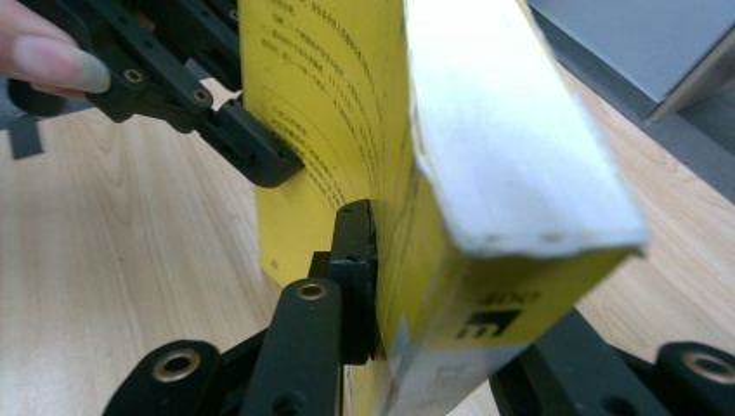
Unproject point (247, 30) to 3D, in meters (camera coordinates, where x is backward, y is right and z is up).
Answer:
(-0.142, -0.045, 0.067)

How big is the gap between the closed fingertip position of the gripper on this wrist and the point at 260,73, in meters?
0.087

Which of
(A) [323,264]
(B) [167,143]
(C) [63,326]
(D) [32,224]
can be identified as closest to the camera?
(A) [323,264]

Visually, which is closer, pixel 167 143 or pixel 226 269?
pixel 226 269

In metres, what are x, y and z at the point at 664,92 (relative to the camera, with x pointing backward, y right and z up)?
(-1.262, 1.009, 0.390)

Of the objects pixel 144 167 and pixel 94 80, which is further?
pixel 144 167

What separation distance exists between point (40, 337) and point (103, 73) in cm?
19.9

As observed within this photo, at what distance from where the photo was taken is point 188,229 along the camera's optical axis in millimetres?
280

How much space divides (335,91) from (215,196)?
209 mm

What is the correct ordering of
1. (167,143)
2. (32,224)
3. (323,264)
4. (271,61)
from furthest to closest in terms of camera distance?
(167,143)
(32,224)
(271,61)
(323,264)

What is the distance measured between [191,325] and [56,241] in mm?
121

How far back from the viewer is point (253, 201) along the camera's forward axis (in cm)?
29.7

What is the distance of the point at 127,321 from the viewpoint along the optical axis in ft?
0.787

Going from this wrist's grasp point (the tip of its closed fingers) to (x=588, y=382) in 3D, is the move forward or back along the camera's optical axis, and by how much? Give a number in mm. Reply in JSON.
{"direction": "back", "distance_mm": 61}

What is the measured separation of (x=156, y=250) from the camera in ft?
0.881

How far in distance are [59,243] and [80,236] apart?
0.043ft

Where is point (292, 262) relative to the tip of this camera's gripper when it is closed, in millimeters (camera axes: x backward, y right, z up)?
(-108, -52, -25)

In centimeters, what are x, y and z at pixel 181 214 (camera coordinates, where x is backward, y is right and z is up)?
(-28.7, -14.1, -0.5)

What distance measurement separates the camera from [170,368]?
57 mm

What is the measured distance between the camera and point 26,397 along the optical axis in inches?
8.38

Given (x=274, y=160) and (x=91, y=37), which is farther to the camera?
(x=274, y=160)

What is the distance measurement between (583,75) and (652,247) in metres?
1.405

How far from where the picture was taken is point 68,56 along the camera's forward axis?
4.55 inches

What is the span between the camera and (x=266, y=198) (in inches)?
8.14

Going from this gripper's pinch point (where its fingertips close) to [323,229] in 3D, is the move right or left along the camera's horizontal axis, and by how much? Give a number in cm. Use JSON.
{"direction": "left", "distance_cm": 2.9}

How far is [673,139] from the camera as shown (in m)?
1.279

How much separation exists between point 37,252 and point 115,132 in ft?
0.383
